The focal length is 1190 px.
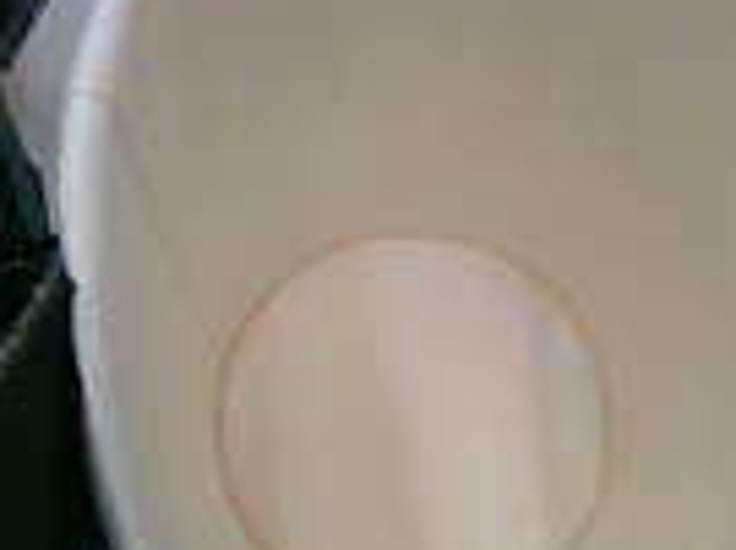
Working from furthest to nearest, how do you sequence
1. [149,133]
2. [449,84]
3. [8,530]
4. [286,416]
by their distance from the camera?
[286,416] > [449,84] > [149,133] > [8,530]

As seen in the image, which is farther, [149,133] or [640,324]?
[640,324]

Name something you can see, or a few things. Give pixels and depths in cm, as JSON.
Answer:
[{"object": "cup", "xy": [515, 307], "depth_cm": 16.3}]

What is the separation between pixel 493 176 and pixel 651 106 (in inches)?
1.14

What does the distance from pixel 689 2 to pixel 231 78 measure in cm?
4.5

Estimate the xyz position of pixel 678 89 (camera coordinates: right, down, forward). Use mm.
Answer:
(33, -19, 125)

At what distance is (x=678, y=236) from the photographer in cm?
13.7

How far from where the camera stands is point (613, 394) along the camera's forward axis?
6.23 inches

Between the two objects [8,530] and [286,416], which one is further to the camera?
[286,416]

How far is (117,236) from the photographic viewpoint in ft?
0.322

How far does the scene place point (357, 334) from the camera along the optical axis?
0.164 m

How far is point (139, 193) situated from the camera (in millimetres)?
104

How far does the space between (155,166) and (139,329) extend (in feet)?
0.049

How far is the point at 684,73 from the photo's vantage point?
0.123 metres

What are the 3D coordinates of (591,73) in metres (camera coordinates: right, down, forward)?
(0.025, -0.022, 0.131)

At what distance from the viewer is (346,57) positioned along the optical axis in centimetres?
12.9

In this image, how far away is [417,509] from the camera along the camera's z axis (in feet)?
0.517

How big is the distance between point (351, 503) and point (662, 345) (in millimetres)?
46
